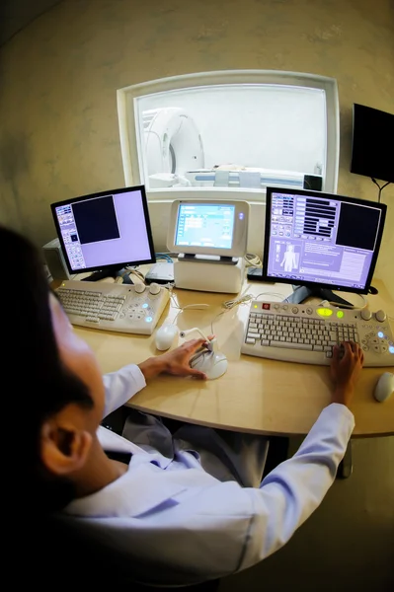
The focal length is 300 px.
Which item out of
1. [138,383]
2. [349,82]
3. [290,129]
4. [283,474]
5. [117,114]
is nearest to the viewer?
[283,474]

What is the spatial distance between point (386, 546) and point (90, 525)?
1.42m

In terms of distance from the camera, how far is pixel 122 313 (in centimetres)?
126

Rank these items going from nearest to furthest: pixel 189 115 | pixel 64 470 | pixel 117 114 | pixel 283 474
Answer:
pixel 64 470
pixel 283 474
pixel 117 114
pixel 189 115

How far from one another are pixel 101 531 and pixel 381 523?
144 centimetres

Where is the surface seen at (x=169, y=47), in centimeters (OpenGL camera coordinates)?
(-14, 123, -149)

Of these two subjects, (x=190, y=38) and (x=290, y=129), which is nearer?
(x=190, y=38)

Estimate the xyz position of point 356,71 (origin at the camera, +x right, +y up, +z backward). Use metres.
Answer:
(0.72, 1.01, -1.35)

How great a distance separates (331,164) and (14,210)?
197 cm

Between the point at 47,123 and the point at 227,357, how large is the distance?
170cm

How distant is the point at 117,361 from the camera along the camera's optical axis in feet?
3.58

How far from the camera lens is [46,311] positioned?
0.41 meters

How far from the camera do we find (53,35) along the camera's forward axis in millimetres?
1566

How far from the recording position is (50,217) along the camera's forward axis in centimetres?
197

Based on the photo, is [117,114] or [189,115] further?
[189,115]

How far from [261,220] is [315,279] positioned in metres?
0.57

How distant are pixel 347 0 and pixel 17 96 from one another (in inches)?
68.4

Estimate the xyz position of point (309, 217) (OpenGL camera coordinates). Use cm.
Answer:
(43, 30, -115)

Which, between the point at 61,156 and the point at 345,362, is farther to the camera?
the point at 61,156

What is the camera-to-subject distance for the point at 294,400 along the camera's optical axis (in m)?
0.92

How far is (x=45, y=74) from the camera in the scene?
1.65 metres

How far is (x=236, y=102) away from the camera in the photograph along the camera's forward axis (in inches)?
124

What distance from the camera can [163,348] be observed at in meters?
1.12
